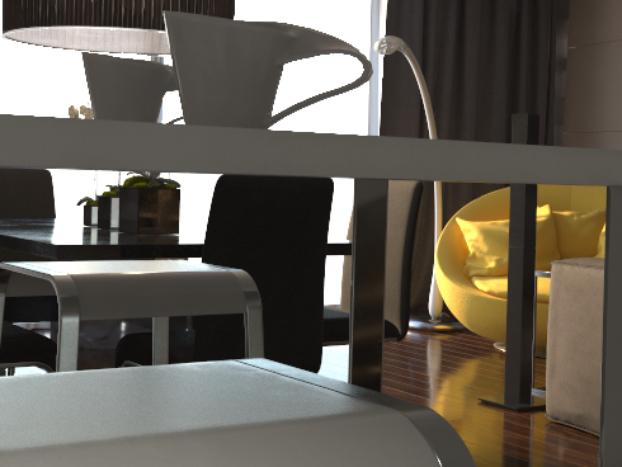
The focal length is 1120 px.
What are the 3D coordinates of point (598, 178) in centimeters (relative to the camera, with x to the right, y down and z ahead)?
(32, -6, 124)

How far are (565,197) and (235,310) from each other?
5.55 m

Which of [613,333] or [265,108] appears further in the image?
[613,333]

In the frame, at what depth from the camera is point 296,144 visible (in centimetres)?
102

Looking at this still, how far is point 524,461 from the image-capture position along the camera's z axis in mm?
3932

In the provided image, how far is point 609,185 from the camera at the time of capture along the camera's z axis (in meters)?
1.26

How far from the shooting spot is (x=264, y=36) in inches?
44.0

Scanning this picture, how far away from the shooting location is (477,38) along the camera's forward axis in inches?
329

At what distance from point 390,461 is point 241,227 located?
2244 millimetres

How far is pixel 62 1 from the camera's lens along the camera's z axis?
3.50m

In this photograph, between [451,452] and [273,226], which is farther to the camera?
[273,226]

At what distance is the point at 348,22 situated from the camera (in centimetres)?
811

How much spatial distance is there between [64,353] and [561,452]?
281 centimetres

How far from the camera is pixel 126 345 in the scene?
328 cm

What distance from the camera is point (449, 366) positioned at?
590cm

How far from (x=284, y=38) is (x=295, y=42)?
0.08ft

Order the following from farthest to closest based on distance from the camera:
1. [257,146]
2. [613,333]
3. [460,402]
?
[460,402]
[613,333]
[257,146]

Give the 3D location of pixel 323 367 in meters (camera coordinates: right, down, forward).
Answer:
(0.06, 0.68, 5.73)

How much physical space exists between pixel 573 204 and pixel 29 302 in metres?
3.86

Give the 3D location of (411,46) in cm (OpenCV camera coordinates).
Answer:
(73, -135, 798)

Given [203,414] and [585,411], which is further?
[585,411]

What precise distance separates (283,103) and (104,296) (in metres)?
6.14

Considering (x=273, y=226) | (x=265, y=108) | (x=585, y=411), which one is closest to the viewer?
(x=265, y=108)
